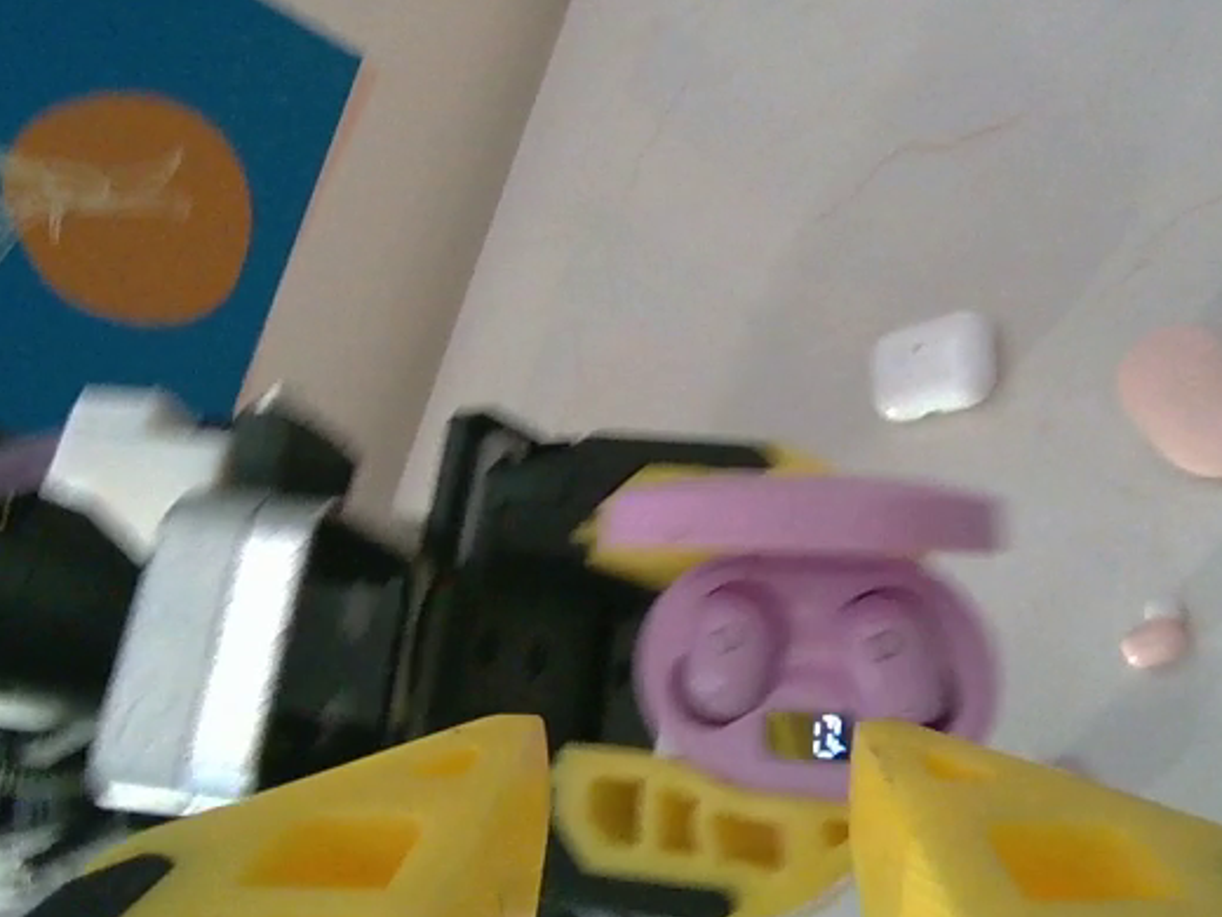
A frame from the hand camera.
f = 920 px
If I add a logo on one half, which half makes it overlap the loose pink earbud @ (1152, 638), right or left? right
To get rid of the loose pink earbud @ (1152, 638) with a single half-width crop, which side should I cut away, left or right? right
